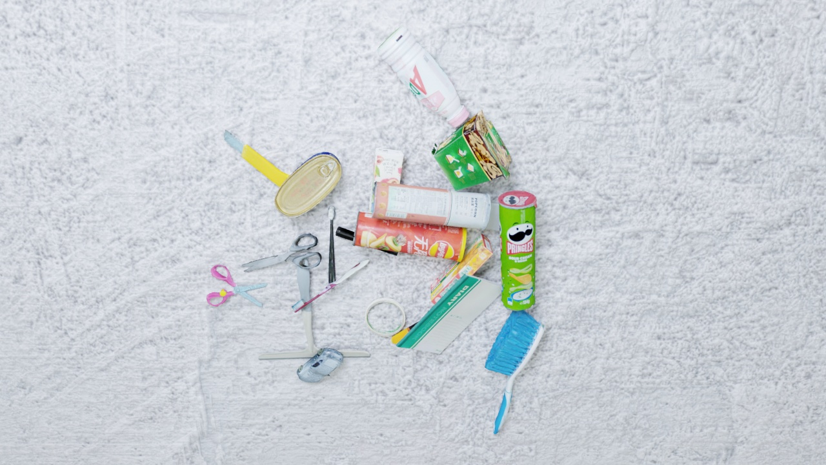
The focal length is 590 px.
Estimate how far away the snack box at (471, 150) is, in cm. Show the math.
Edges: (469, 118), (508, 177)
Real size across the line of sight ≈ 13.0 cm
Size in pixels = √((508 − 469)² + (177 − 118)²) = 71 px
Depth = focal length × real size / size in pixels = 590 × 13.0 / 71 = 108.0 cm
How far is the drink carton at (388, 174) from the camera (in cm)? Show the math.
Edges: (380, 148), (372, 213)
Real size across the line of sight ≈ 12.5 cm
Size in pixels = √((380 − 372)² + (213 − 148)²) = 65 px
Depth = focal length × real size / size in pixels = 590 × 12.5 / 65 = 113.5 cm
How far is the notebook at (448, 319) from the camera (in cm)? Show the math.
Edges: (416, 350), (486, 280)
Real size across the line of sight ≈ 20.1 cm
Size in pixels = √((486 − 416)² + (350 − 280)²) = 99 px
Depth = focal length × real size / size in pixels = 590 × 20.1 / 99 = 119.8 cm
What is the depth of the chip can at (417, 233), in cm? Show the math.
Edges: (355, 227), (466, 245)
Real size across the line of sight ≈ 21.8 cm
Size in pixels = √((466 − 355)² + (245 − 227)²) = 112 px
Depth = focal length × real size / size in pixels = 590 × 21.8 / 112 = 114.8 cm
